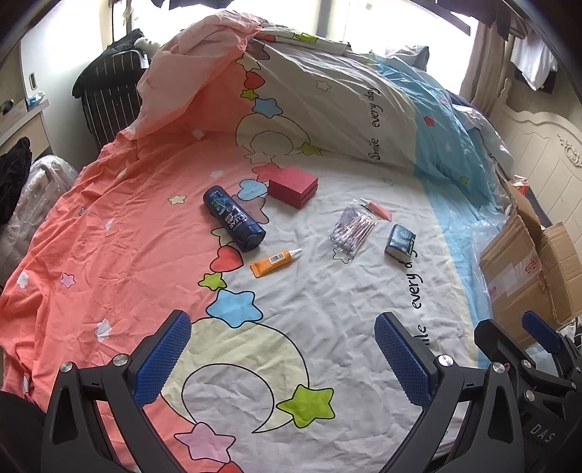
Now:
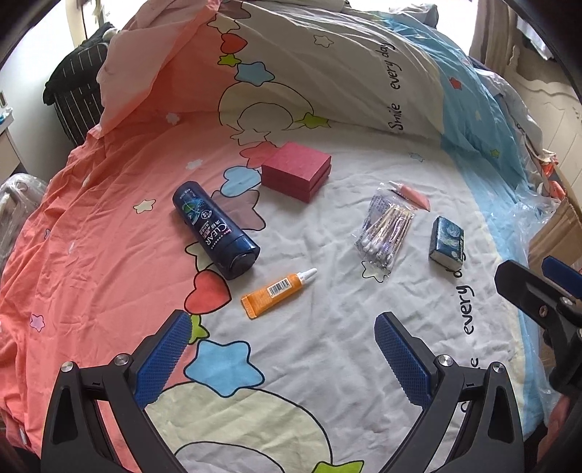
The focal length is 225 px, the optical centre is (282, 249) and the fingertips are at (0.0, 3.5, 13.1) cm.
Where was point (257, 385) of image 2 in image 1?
[258, 320]
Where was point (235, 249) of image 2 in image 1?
[249, 231]
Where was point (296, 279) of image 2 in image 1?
[288, 253]
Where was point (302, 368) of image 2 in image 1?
[289, 309]
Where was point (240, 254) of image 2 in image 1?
[253, 234]
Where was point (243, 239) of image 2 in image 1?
[255, 225]
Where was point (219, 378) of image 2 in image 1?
[231, 314]
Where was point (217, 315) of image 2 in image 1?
[233, 273]
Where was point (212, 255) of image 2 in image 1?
[233, 235]
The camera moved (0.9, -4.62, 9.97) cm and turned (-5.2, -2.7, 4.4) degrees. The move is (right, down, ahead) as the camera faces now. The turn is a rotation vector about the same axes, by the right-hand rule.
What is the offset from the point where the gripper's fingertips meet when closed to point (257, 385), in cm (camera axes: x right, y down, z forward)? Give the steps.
In image 1: (258, 320)
Lens distortion: too large to triangulate
Depth: about 15.0 cm
Right of the camera: about -1.9 cm
Down from the camera: about 10.5 cm
From the fingertips = (right, down, depth) - fingertips = (-1.9, 10.5, 15.0) - (0.0, 3.5, 13.1) = (-1.9, 7.0, 1.9) cm
Would the fingertips close on that exact spot? no
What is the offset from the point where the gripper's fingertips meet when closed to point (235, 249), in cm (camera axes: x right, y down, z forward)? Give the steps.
In image 1: (249, 231)
Lens distortion: small
Corrected for the turn = (249, 231) rotated by (5.2, 2.7, -4.4) degrees = (257, 213)
Parallax in y = 213 - 249 = -36 px
Pixels from centre = 213 - 249 = -36 px
Depth = (focal length * move down - pixels from centre * move ahead) / parallax = (225 * (-4.62) - (-36) * 9.97) / (-36) = (-1039.5 - (-358.92)) / (-36) = -680.58 / (-36) = 18.9 cm
Right of the camera: about -4.1 cm
Down from the camera: about 0.0 cm
From the fingertips = (right, down, depth) - fingertips = (-4.1, 0.0, 18.9) - (0.0, 3.5, 13.1) = (-4.1, -3.5, 5.8) cm
Would the fingertips close on that exact spot? no
